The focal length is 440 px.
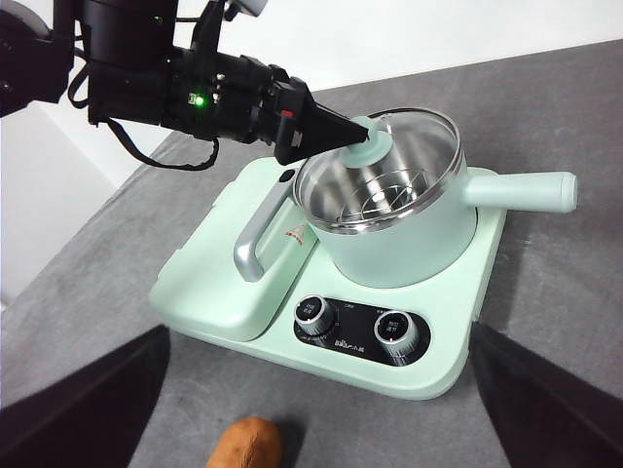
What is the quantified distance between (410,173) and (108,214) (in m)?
0.706

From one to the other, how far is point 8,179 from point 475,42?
132.9 cm

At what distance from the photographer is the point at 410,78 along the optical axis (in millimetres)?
768

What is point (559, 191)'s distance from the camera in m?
0.327

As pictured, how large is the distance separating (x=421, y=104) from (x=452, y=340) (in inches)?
17.79

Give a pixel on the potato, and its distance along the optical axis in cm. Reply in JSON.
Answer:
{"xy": [249, 445], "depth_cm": 37.0}

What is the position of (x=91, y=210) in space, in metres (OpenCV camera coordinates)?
(-0.782, -0.077, 1.512)

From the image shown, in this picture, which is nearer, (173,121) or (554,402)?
(554,402)

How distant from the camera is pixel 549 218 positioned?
0.455m

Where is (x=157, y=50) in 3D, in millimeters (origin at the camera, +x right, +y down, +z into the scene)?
(-112, -126, 305)

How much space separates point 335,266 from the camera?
18.09 inches

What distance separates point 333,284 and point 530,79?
1.412 ft

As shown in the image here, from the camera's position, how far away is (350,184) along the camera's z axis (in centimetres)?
41.3

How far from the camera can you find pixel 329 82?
869mm

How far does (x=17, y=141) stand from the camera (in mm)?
1323

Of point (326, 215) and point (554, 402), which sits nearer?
point (554, 402)

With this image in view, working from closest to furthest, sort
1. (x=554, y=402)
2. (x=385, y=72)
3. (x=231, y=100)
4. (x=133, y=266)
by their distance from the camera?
(x=554, y=402) < (x=231, y=100) < (x=133, y=266) < (x=385, y=72)

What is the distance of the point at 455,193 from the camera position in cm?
36.4
